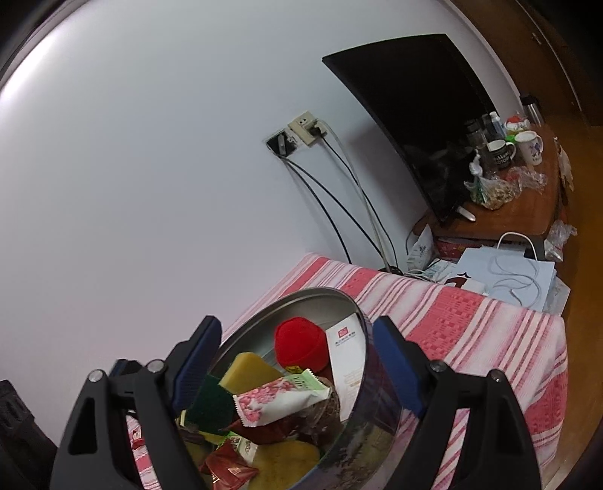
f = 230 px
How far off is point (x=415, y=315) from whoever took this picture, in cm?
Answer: 21.1 centimetres
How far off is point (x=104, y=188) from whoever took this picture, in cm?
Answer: 45.1 centimetres
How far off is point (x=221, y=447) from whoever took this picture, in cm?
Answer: 16.9 centimetres
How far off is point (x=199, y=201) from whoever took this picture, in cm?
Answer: 54.5 centimetres
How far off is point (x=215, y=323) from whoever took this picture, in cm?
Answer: 10.6 centimetres
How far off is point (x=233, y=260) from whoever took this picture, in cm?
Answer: 58.3 centimetres
